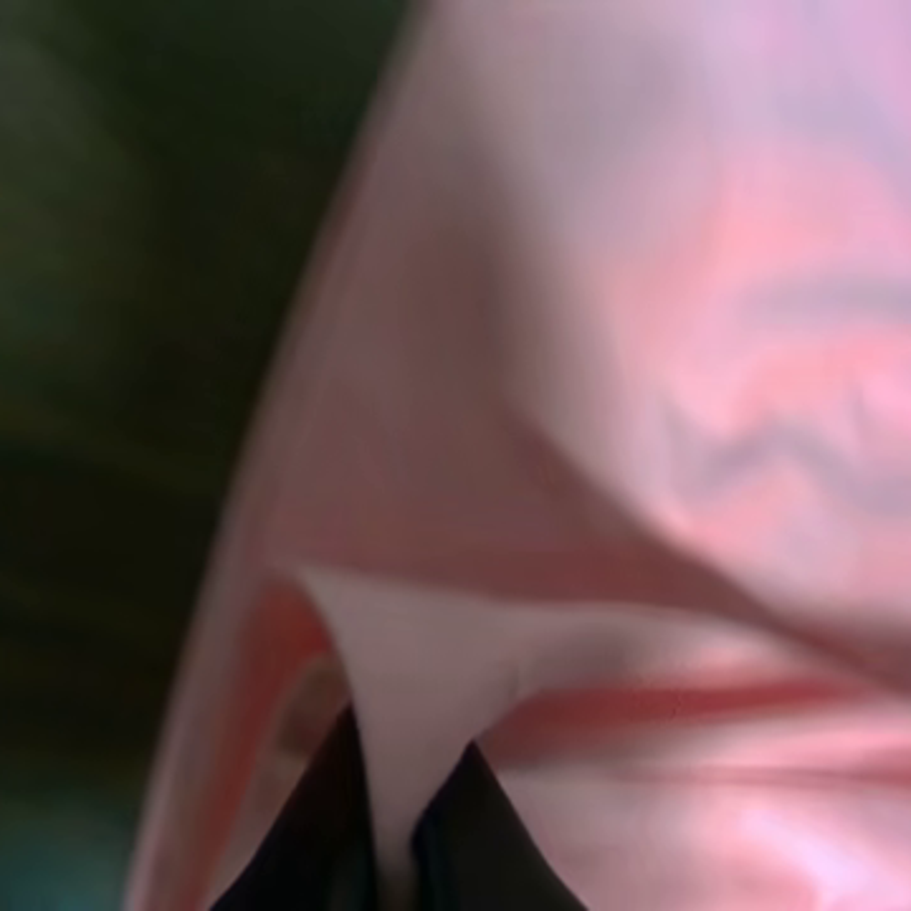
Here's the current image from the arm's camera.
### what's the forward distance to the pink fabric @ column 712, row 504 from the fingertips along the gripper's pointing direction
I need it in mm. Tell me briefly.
Something like 56 mm.

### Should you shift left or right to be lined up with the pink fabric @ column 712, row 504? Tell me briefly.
Right for the pink fabric @ column 712, row 504.

